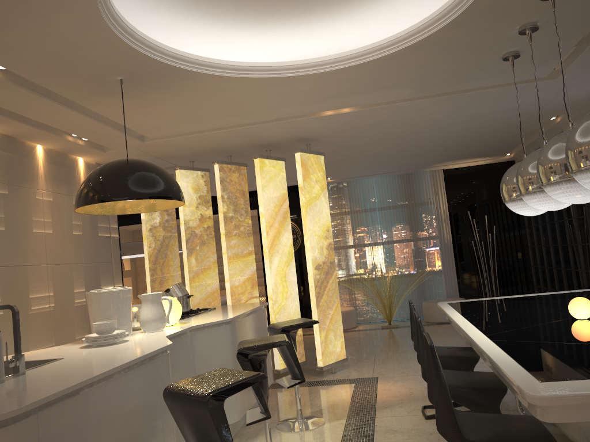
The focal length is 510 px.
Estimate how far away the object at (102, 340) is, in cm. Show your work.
Edge pixels: (81, 339), (123, 339)
Actual size ~ 25.0 cm
Size in pixels = 123 - 81 = 42 px
Distance from the camera = focal length * actual size / size in pixels = 510 * 25.0 / 42 = 303.6 cm
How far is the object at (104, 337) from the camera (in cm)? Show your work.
Edge pixels: (83, 338), (128, 332)
Actual size ~ 27.2 cm
Size in pixels = sqrt((128 - 83)**2 + (338 - 332)**2) = 45 px
Distance from the camera = focal length * actual size / size in pixels = 510 * 27.2 / 45 = 308.3 cm
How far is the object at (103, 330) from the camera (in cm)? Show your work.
Edge pixels: (92, 327), (116, 327)
Actual size ~ 14.2 cm
Size in pixels = 116 - 92 = 24 px
Distance from the camera = focal length * actual size / size in pixels = 510 * 14.2 / 24 = 301.8 cm
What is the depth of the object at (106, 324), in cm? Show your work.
Edge pixels: (92, 323), (116, 323)
Actual size ~ 14.4 cm
Size in pixels = 116 - 92 = 24 px
Distance from the camera = focal length * actual size / size in pixels = 510 * 14.4 / 24 = 306.0 cm
